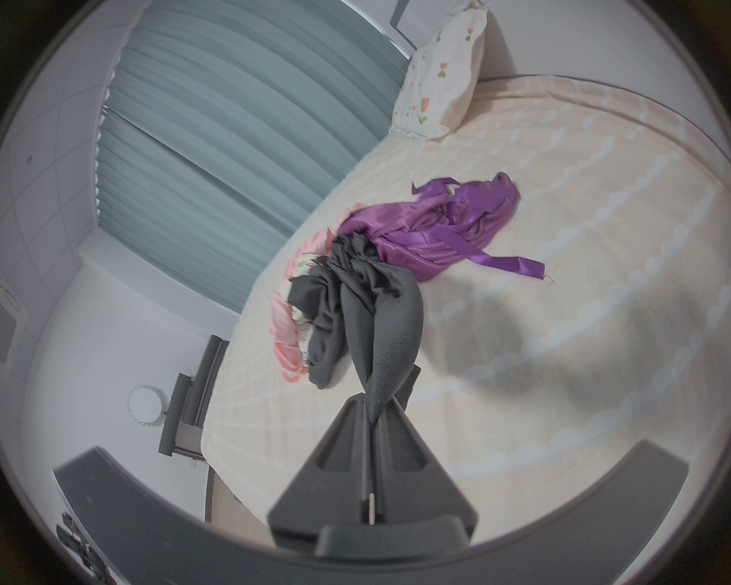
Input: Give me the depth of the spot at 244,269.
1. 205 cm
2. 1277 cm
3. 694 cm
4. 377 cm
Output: 1. 205 cm
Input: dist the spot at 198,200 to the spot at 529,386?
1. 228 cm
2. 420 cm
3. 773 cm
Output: 1. 228 cm
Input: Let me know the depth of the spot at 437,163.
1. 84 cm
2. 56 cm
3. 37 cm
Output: 3. 37 cm
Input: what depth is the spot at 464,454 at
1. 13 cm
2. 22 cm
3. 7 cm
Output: 1. 13 cm
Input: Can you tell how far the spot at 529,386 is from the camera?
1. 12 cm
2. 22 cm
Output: 1. 12 cm
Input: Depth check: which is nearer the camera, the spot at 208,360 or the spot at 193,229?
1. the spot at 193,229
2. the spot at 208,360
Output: 1. the spot at 193,229
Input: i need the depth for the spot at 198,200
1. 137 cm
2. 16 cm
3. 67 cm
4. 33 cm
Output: 1. 137 cm
